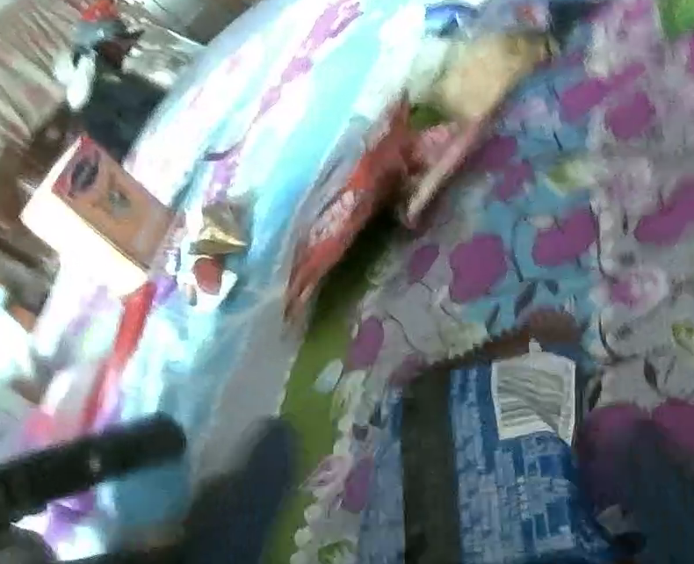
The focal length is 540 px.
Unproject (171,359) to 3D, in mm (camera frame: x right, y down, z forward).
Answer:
(-117, 49, 341)

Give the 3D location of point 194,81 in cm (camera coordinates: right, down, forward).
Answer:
(-36.1, -45.1, 114.3)

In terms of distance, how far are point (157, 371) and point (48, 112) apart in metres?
2.182

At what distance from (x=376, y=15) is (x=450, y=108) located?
27.0 centimetres

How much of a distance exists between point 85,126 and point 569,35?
84.46 inches

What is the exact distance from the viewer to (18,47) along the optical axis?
1944 millimetres

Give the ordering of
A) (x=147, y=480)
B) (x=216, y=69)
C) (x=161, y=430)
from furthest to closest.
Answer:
(x=216, y=69) > (x=147, y=480) > (x=161, y=430)

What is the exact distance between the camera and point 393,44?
1.230ft

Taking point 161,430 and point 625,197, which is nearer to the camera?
point 625,197

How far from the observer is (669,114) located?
5.94 inches

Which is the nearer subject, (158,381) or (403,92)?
(403,92)

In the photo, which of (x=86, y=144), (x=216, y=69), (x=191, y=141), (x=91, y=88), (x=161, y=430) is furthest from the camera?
(x=91, y=88)

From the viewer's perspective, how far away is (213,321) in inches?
12.95

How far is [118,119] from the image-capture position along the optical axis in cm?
188.1

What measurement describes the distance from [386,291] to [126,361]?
243 mm

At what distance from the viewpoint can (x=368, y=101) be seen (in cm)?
34.6

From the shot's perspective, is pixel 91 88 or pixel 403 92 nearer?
pixel 403 92

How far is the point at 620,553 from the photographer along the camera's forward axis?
0.088 m

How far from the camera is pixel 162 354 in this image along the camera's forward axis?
1.150 ft

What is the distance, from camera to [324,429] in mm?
191

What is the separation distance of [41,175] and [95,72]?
468 mm

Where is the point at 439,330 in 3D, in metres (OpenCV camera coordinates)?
(0.030, 0.016, 0.175)

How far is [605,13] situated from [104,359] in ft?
1.394
